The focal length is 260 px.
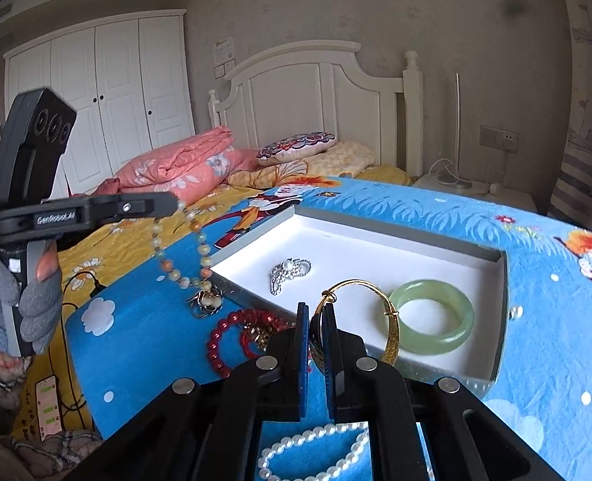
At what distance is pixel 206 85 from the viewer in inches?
71.92

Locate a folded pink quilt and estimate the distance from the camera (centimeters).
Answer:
[182, 165], 105.3 centimeters

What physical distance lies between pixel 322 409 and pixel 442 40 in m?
1.259

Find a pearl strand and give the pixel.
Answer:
(310,457)

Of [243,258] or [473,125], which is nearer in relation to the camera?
[243,258]

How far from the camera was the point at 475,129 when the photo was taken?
2.760ft

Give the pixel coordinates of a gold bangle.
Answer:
[353,288]

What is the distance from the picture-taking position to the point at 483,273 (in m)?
0.233

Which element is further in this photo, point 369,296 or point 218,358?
point 369,296

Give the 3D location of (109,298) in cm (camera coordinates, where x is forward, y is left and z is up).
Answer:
(29.4, 26.1, -7.8)

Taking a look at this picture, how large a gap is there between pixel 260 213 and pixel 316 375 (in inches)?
12.78

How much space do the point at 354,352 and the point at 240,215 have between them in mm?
405

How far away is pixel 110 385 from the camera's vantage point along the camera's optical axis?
0.574 feet

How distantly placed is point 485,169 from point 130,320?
1.238 metres

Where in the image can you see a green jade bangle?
(433,322)

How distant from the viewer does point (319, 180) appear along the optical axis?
22.88 inches

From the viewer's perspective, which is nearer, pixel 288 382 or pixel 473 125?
pixel 288 382

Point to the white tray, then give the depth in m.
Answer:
(439,238), 0.266 m

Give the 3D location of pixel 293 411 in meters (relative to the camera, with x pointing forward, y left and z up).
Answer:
(0.065, 0.001, -0.049)

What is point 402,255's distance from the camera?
288 millimetres

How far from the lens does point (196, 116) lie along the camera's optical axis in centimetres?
207.0

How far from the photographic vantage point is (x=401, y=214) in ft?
1.275

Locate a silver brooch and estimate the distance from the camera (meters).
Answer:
[289,270], 0.278 meters
